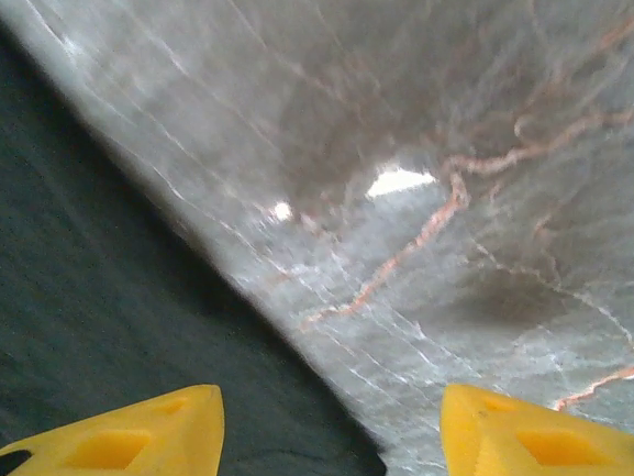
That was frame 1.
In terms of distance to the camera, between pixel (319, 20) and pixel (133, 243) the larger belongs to pixel (133, 243).
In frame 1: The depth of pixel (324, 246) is 10.1 centimeters.
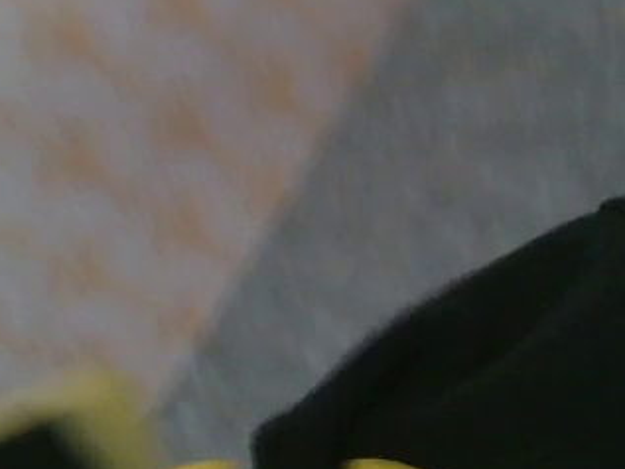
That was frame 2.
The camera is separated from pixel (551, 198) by 49.9 centimeters.
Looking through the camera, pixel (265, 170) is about 69.0 centimeters away.
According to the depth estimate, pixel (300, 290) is 58.8 centimeters from the camera.
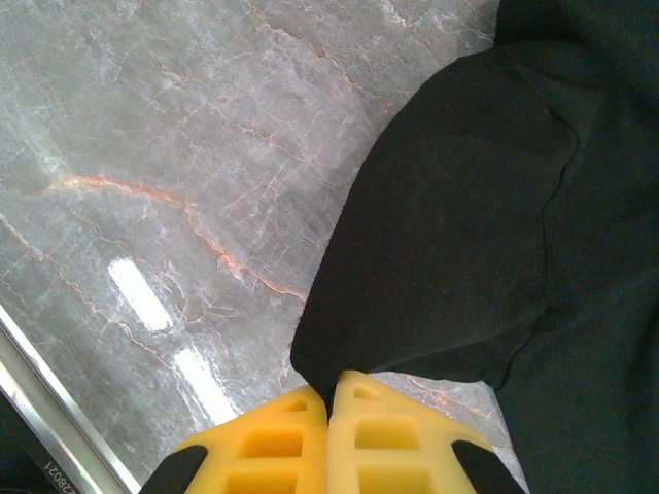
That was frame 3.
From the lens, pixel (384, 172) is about 20.4 centimeters away.
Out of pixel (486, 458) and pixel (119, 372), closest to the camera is pixel (486, 458).
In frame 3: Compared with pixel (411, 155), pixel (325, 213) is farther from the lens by 3.2 centimeters.
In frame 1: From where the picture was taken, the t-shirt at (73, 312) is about 14.3 centimeters away.
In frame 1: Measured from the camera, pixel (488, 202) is 8.2 centimeters away.
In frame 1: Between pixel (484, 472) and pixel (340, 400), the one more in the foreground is pixel (484, 472).
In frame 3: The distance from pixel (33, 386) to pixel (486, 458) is 26.7 centimeters.
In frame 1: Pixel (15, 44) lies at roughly 9.1 centimeters from the camera.
